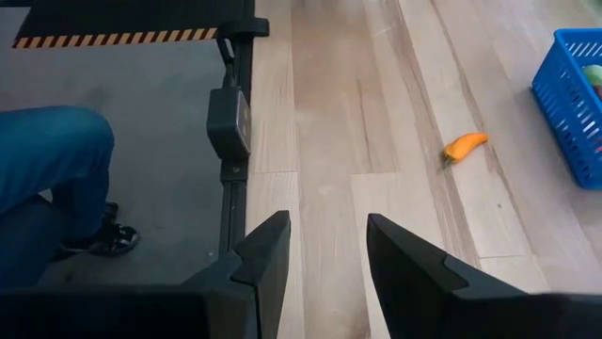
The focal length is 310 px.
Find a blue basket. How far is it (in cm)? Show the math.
Pixel: (574, 94)
Endpoints: (566, 28), (566, 162)
Size in the image = 162 - 28 = 134 px
Real size ~ 12.3 cm
Depth = focal length * real size / size in the image = 310 * 12.3 / 134 = 28.5 cm
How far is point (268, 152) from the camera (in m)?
0.285
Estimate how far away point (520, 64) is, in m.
0.339
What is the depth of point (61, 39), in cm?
153.8
